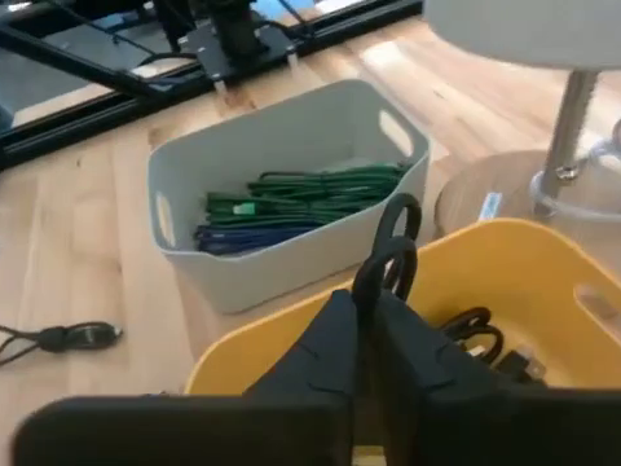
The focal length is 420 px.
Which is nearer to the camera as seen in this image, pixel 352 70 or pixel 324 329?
pixel 324 329

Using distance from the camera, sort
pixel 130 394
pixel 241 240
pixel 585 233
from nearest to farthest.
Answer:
pixel 585 233 < pixel 130 394 < pixel 241 240

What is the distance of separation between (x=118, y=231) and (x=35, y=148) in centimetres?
24.2

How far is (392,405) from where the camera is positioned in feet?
0.259

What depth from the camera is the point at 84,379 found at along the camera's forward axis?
11.95 inches

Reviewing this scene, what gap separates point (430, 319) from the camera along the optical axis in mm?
246

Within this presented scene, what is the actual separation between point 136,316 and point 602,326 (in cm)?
31.1

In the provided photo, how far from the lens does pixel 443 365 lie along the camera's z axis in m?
0.065

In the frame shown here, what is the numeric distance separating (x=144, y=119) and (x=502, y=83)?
449 millimetres

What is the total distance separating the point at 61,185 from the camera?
0.494m

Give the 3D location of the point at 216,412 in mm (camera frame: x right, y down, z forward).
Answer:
(-8, 15, 34)

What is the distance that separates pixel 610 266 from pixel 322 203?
0.197 meters

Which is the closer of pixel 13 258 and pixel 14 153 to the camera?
pixel 13 258

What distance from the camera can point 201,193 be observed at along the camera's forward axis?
0.369m

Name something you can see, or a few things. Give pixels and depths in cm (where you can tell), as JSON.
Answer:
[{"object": "yellow bin", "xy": [584, 311], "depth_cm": 20.1}, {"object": "black cable", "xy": [392, 253]}]

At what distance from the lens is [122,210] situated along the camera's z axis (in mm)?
437

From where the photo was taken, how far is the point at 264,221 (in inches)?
13.45

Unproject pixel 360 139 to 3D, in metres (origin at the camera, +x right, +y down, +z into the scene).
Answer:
(0.046, -0.087, 0.387)
